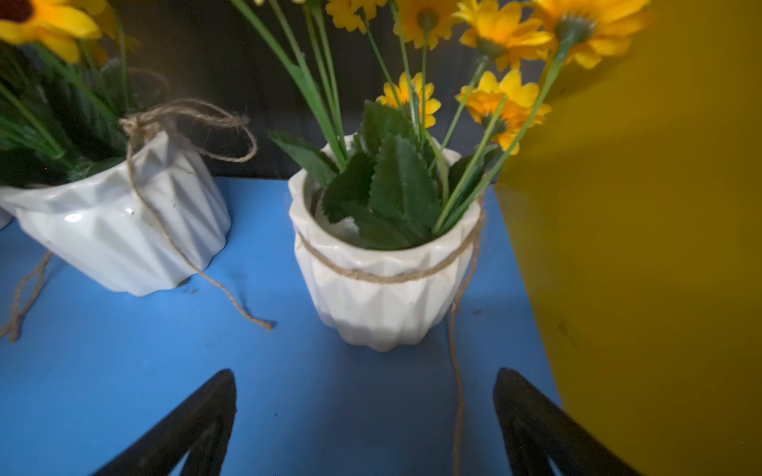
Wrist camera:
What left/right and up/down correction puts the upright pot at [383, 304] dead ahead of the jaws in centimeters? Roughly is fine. right by 0 and up by 1
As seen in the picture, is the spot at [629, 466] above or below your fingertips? below
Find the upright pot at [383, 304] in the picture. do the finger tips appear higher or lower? lower
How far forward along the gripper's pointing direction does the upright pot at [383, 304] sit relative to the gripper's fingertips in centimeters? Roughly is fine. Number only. 3
